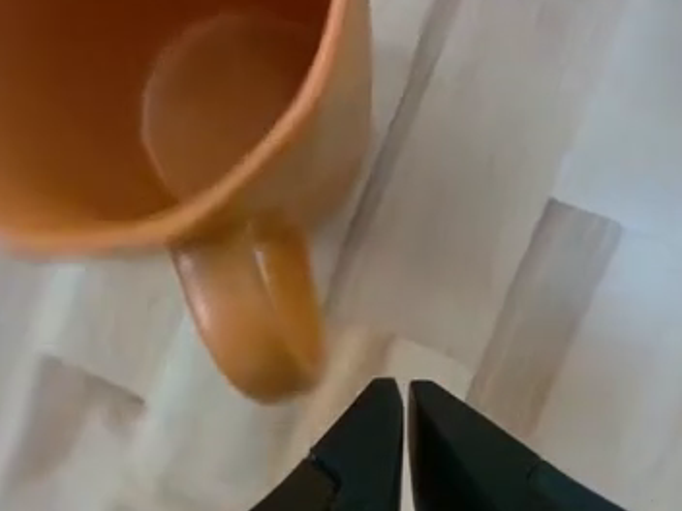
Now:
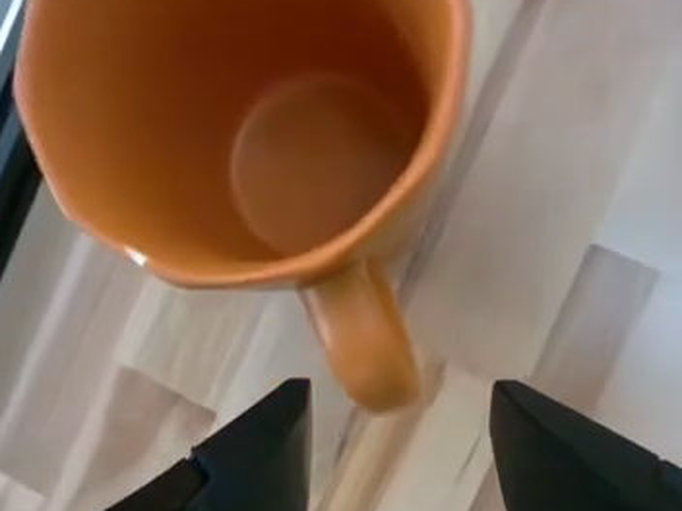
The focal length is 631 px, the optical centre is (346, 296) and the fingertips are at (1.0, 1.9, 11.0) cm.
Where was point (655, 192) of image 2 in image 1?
[618, 137]
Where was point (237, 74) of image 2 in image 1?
[131, 16]
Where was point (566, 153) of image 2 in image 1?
[520, 98]
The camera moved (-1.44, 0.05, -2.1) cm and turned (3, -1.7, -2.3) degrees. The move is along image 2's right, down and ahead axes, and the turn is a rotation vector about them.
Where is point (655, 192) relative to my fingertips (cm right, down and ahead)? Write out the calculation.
Same point in image 1: (618, 137)
Lens distortion: small, but there's too little parallax to triangulate reliably
Depth ≈ 20.9 cm
Right of the camera = (x − centre x) × depth / focal length = (655 − 346) × 20.9 / 631 = 10.2 cm
Down from the camera = (y − centre y) × depth / focal length = (192 − 296) × 20.9 / 631 = -3.4 cm
Offset = (right, down, depth) − fingertips = (10.2, -3.4, 20.9) − (1.0, 1.9, 11.0) = (9.2, -5.3, 9.9) cm
Between the fingers? no
